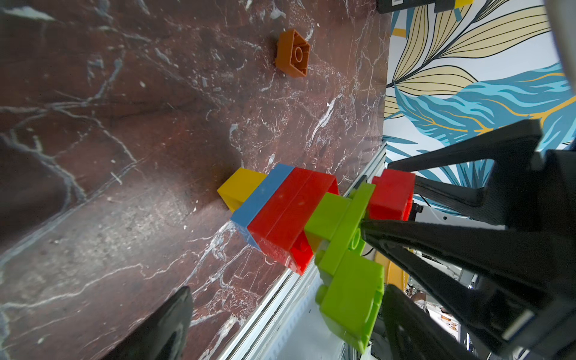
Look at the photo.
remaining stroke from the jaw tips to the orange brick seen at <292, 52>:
179 mm
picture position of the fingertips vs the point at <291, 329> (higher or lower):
higher
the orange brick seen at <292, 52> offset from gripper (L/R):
6 mm right
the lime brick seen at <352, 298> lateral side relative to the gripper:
right
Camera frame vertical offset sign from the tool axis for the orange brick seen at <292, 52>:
up
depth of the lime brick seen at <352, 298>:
94 mm
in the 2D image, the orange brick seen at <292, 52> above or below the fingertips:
above
